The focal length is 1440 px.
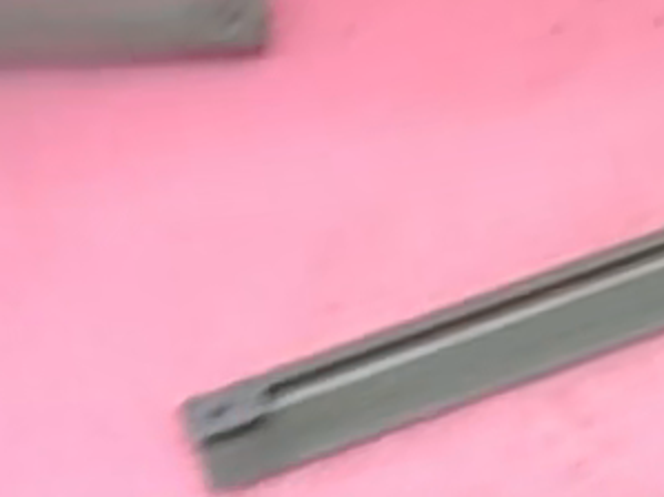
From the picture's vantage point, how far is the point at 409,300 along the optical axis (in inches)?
10.49

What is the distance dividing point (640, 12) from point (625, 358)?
0.071 meters

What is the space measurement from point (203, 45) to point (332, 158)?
3.4cm

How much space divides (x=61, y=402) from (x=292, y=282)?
47 mm

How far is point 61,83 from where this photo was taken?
0.956 ft

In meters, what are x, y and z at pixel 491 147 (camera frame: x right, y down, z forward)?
(0.031, -0.019, 0.276)

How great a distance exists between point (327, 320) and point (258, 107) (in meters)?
0.046

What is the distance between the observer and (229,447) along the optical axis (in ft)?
0.842

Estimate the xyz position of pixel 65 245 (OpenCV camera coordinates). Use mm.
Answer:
(-50, 0, 278)

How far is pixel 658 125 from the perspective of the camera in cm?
27.3

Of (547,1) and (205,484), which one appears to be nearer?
(205,484)

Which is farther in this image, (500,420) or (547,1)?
(547,1)

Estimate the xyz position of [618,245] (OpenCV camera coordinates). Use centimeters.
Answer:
(5.3, -0.1, 26.2)

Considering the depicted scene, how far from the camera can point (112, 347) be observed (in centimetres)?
26.8

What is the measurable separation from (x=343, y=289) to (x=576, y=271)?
0.142 feet

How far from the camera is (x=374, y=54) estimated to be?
28.5 cm

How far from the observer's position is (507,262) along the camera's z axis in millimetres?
267

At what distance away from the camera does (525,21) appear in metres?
0.284

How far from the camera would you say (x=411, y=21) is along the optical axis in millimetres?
287
